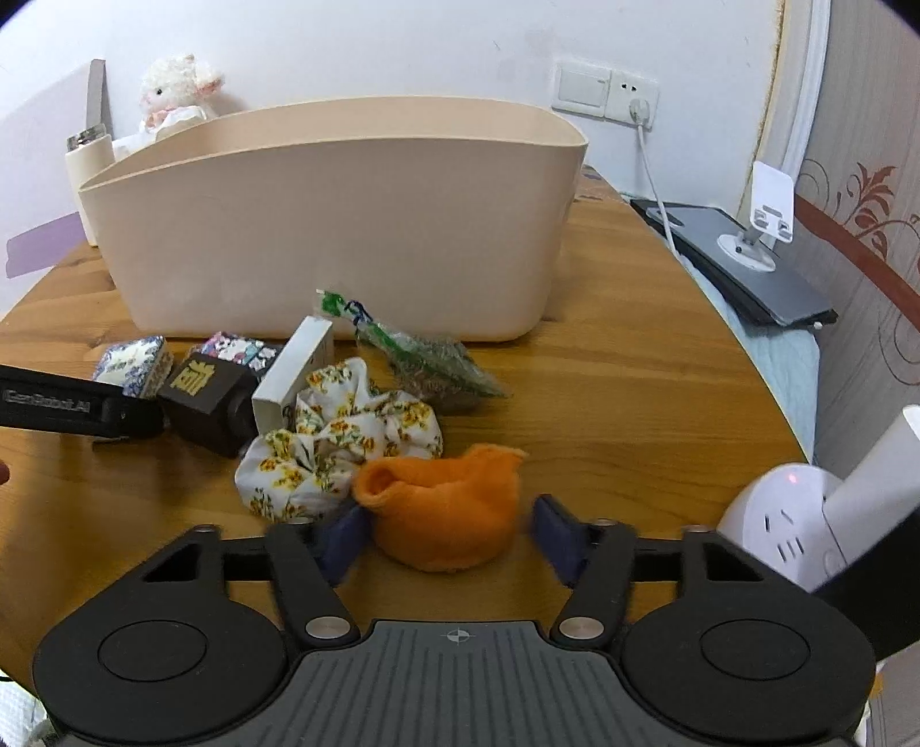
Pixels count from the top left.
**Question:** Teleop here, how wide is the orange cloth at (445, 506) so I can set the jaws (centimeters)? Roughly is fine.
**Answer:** Around 6 cm across.

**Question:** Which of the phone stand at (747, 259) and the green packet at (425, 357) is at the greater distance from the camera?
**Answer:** The phone stand is the farther one.

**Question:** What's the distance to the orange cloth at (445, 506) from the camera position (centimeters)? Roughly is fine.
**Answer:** It's 15 cm away.

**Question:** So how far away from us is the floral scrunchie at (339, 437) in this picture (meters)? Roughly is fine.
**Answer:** Somewhere near 0.17 m.

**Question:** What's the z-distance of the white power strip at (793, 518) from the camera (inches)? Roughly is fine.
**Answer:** The depth is 5 in.

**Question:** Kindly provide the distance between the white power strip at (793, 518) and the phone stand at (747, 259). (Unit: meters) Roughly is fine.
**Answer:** Roughly 0.52 m.

